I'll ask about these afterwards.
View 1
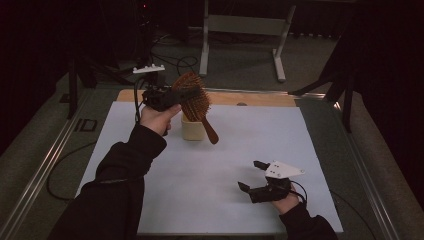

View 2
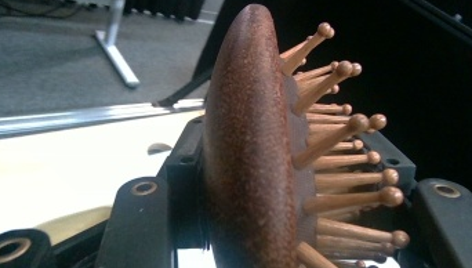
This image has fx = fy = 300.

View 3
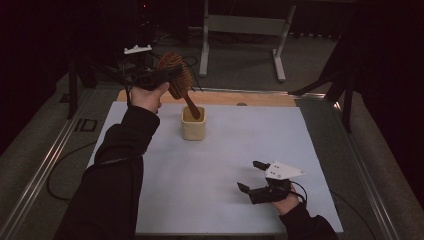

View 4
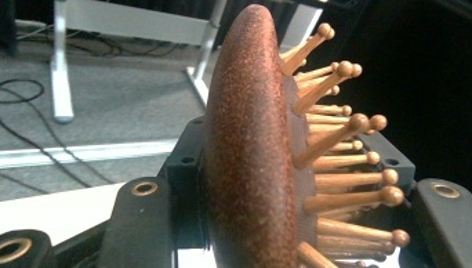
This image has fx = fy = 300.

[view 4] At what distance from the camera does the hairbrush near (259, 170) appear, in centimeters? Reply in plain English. The hairbrush near (259, 170) is at a depth of 6.3 centimetres.
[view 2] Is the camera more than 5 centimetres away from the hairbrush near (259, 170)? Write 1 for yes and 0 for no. 1
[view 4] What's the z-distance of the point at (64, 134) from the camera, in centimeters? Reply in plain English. From where the picture was taken, the point at (64, 134) is about 126.9 centimetres away.
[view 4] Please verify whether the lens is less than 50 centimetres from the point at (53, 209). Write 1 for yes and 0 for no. 1
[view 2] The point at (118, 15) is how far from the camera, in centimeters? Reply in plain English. The camera sees the point at (118, 15) at a depth of 160.0 centimetres.
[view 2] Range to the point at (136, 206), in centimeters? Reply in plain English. The camera's distance to the point at (136, 206) comes out to 6.7 centimetres.
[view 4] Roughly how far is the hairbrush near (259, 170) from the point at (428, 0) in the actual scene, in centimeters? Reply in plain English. In the real scene, the hairbrush near (259, 170) and the point at (428, 0) are separated by 140.6 centimetres, point to point.
